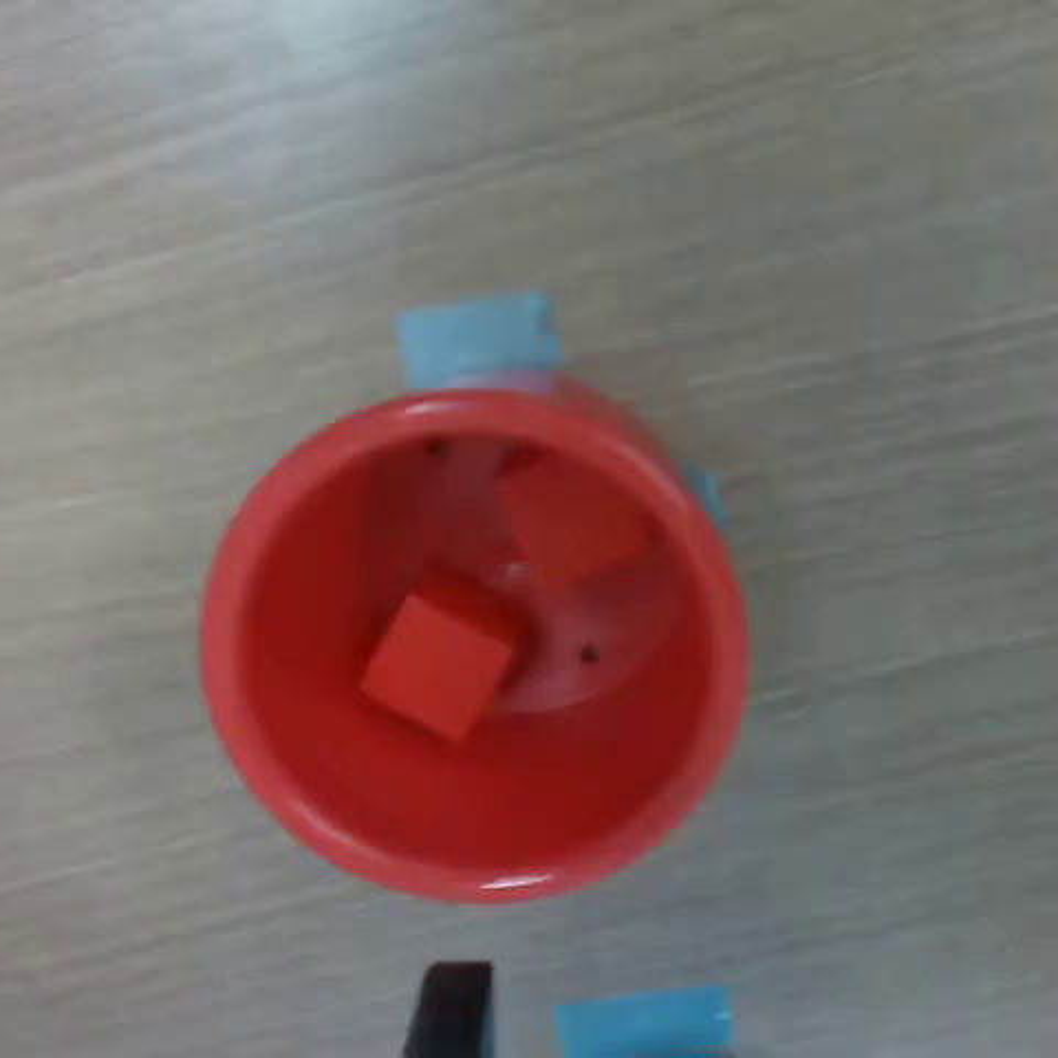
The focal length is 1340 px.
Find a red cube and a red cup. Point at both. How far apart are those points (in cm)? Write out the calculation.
Red cube: pixel (450, 649), depth ≈ 27.7 cm
Red cup: pixel (611, 732), depth ≈ 28.5 cm
Difference across the image ≈ 3.8 cm
Depth difference = 28.5 - 27.7 = 0.8 cm
Straight-line distance = √(difference across the image² + depth difference²) = √(3.8² + 0.8²) = 3.9 cm
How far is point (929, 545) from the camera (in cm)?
30.1
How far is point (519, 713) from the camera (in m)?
0.31
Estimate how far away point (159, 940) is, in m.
0.34
